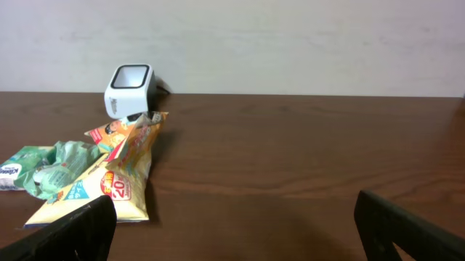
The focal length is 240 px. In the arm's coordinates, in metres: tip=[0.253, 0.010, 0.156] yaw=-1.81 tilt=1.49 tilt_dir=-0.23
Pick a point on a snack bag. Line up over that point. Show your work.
Snack bag: at (115, 177)
Where the gripper would land: below the picture
Error right in the picture ≈ -0.133 m
Error up in the picture ≈ 0.135 m
Picture right, in the arm's axes = (cos(yaw), sin(yaw)) = (cos(-1.81), sin(-1.81)) = (-0.237, -0.972)
Picture up, in the arm's axes = (-sin(yaw), cos(yaw)) = (0.972, -0.237)
Move = error right × picture right + error up × picture up = -0.133 × (-0.237, -0.972) + 0.135 × (0.972, -0.237) = (0.163, 0.097) m
Goal = tip + move = (0.253, 0.010) + (0.163, 0.097) = (0.416, 0.107) m
Length of the move = √(0.163² + 0.097²) = 0.190 m
Already lined up (within 0.02 m)? 0.190 ≥ 0.02, so no
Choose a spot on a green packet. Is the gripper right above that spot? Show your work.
Green packet: at (30, 158)
Where the gripper would land: below the picture
Error right in the picture ≈ -0.294 m
Error up in the picture ≈ 0.203 m
Picture right, in the arm's axes = (cos(yaw), sin(yaw)) = (cos(-1.81), sin(-1.81)) = (-0.237, -0.972)
Picture up, in the arm's axes = (-sin(yaw), cos(yaw)) = (0.972, -0.237)
Move = error right × picture right + error up × picture up = -0.294 × (-0.237, -0.972) + 0.203 × (0.972, -0.237) = (0.267, 0.238) m
Goal = tip + move = (0.253, 0.010) + (0.267, 0.238) = (0.520, 0.248) m
Length of the move = √(0.267² + 0.238²) = 0.358 m
Lined up (within 0.02 m)? 0.358 ≥ 0.02, so no
